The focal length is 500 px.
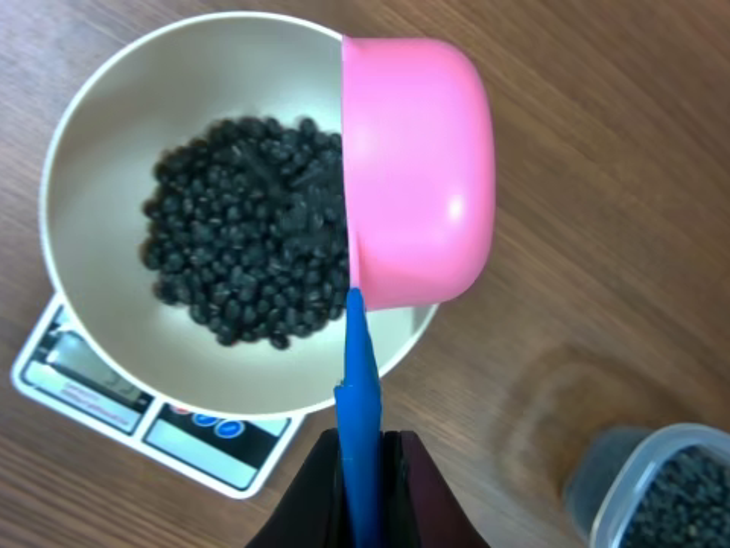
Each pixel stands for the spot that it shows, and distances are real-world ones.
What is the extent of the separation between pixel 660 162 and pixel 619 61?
7.7 centimetres

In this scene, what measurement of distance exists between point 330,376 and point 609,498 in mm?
183

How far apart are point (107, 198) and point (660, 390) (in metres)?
0.380

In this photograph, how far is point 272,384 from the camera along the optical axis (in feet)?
0.763

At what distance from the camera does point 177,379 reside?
0.216 metres

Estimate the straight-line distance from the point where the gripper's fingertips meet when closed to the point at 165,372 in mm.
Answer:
149

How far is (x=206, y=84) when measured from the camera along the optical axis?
0.764ft

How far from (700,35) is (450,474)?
14.26 inches

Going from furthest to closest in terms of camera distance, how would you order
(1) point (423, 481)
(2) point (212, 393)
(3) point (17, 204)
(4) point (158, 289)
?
1. (3) point (17, 204)
2. (4) point (158, 289)
3. (2) point (212, 393)
4. (1) point (423, 481)

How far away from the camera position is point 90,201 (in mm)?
215

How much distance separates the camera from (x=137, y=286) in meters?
0.237

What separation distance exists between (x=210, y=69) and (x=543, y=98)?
22.3 centimetres

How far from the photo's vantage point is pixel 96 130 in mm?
205

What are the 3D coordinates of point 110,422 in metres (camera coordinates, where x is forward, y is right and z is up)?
(0.278, -0.143, -0.083)

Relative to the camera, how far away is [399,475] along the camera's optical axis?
0.074 meters

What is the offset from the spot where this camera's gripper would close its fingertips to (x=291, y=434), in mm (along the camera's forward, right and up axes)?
(198, -45, -60)

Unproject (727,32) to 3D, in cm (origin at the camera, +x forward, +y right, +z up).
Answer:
(35.7, 26.8, 17.8)

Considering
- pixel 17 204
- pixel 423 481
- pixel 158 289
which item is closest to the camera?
pixel 423 481

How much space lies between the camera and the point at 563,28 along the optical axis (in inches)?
13.16

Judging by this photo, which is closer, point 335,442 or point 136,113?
point 335,442

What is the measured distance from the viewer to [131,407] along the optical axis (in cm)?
27.9

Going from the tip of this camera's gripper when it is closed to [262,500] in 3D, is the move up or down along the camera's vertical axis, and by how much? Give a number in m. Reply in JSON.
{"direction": "down", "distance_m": 0.108}

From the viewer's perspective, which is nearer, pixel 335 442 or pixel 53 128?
pixel 335 442

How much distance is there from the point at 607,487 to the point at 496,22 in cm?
30.8

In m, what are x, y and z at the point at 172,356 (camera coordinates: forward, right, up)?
(0.228, -0.089, -0.038)

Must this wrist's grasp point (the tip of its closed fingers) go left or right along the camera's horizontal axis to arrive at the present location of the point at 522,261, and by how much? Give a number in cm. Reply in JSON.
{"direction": "right", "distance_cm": 10.6}

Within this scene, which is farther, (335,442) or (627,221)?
(627,221)
